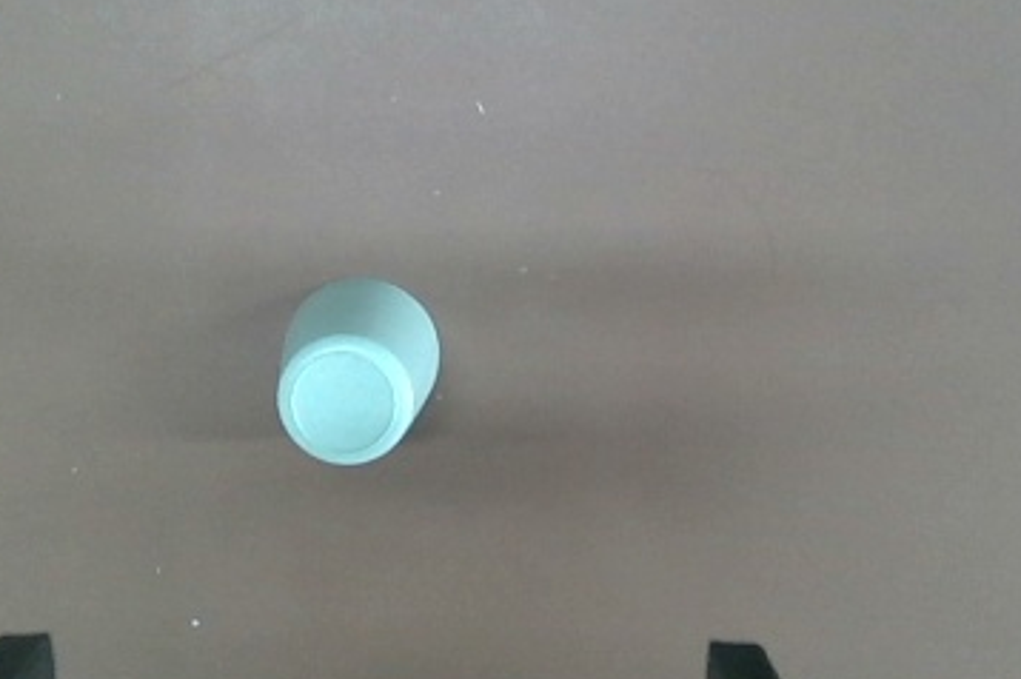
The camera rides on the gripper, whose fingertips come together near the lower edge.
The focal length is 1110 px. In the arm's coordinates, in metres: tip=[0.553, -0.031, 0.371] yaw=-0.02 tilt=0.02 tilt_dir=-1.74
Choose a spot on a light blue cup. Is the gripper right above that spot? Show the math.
Light blue cup: at (360, 355)
Going straight down, the gripper lands at: (439, 282)
Gap right in the picture ≈ -0.031 m
Gap up in the picture ≈ -0.017 m
Picture right, in the arm's axes = (cos(yaw), sin(yaw)) = (cos(-0.02), sin(-0.02)) = (1.000, -0.020)
Picture up, in the arm's axes = (-sin(yaw), cos(yaw)) = (0.020, 1.000)
Move = gap right · picture right + gap up · picture up = -0.031 · (1.000, -0.020) + (-0.017) · (0.020, 1.000) = (-0.031, -0.016) m
New position = tip + move = (0.553, -0.031) + (-0.031, -0.016) = (0.522, -0.047) m
Length of the move = √((-0.031)² + (-0.016)²) = 0.035 m
Lined up (within 0.02 m)? 0.035 ≥ 0.02, so no
